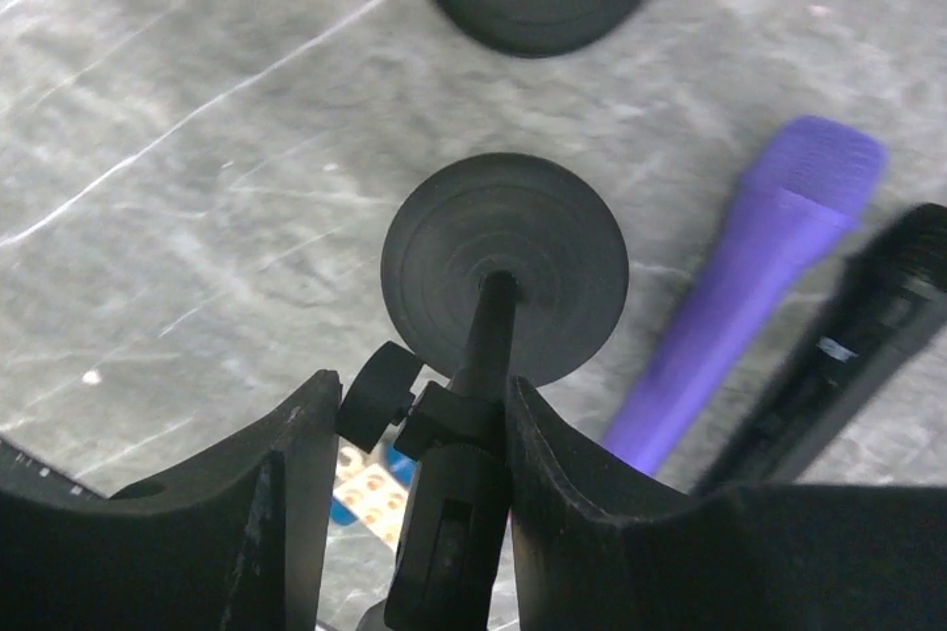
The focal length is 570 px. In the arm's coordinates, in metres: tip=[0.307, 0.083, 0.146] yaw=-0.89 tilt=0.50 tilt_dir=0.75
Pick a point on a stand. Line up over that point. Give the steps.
Stand: pixel (505, 263)
Going straight down, the gripper lands at: (423, 384)
Error right in the picture ≈ 0.028 m
Error up in the picture ≈ -0.002 m
Picture right, in the arm's axes = (cos(yaw), sin(yaw)) = (cos(-0.89), sin(-0.89)) = (0.629, -0.777)
Picture up, in the arm's axes = (-sin(yaw), cos(yaw)) = (0.777, 0.629)
Move = error right * picture right + error up * picture up = 0.028 * (0.629, -0.777) + (-0.002) * (0.777, 0.629) = (0.016, -0.023) m
Target = tip + move = (0.307, 0.083) + (0.016, -0.023) = (0.323, 0.060) m
Distance to move = sqrt(0.016^2 + (-0.023)^2) = 0.028 m
Lined up to begin with (within 0.02 m)? 0.028 >= 0.02, so no
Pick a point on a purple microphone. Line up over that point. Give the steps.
Purple microphone: pixel (734, 303)
Going straight down, the gripper lands at: (423, 384)
Error right in the picture ≈ 0.129 m
Error up in the picture ≈ -0.016 m (as if seen from straight overhead; perspective puts the point's pixel above the landing spot)
Picture right, in the arm's axes = (cos(yaw), sin(yaw)) = (cos(-0.89), sin(-0.89)) = (0.629, -0.777)
Picture up, in the arm's axes = (-sin(yaw), cos(yaw)) = (0.777, 0.629)
Move = error right * picture right + error up * picture up = 0.129 * (0.629, -0.777) + (-0.016) * (0.777, 0.629) = (0.069, -0.110) m
Target = tip + move = (0.307, 0.083) + (0.069, -0.110) = (0.376, -0.027) m
Distance to move = sqrt(0.069^2 + (-0.110)^2) = 0.130 m
Lined up to begin with (within 0.02 m)? 0.130 >= 0.02, so no
